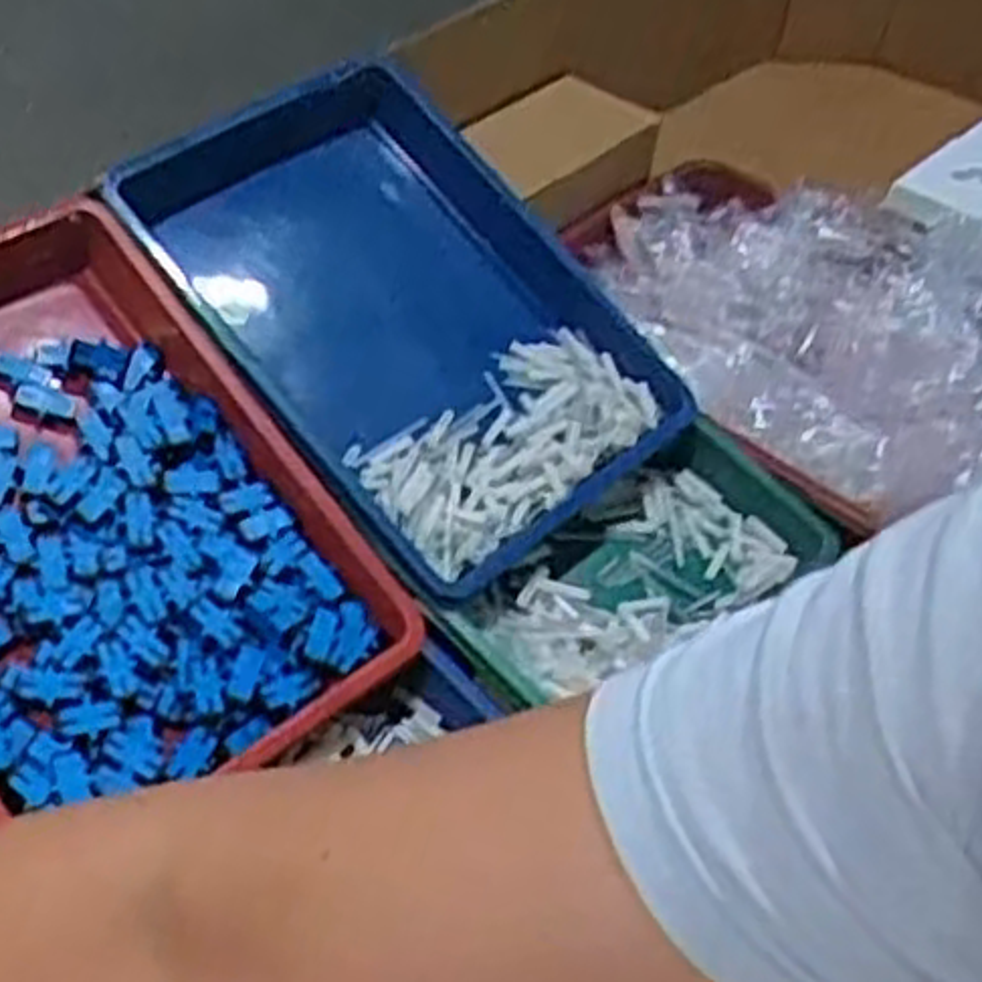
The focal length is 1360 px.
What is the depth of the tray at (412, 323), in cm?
80.1
